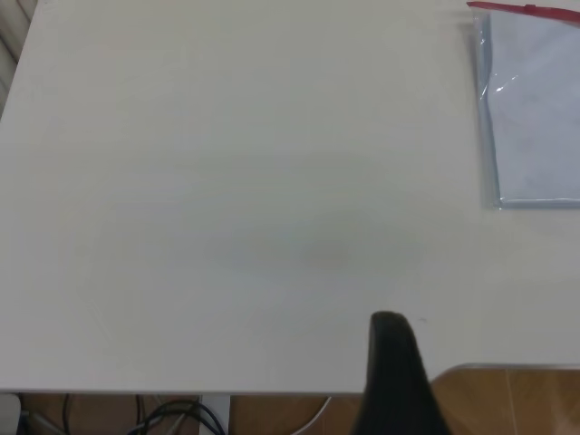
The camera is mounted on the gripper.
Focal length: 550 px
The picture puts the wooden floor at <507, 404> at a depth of 121.4 cm.
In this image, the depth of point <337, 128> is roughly 55.9 cm.
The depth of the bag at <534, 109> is 55.9 cm.
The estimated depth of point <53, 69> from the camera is 59.8 cm.
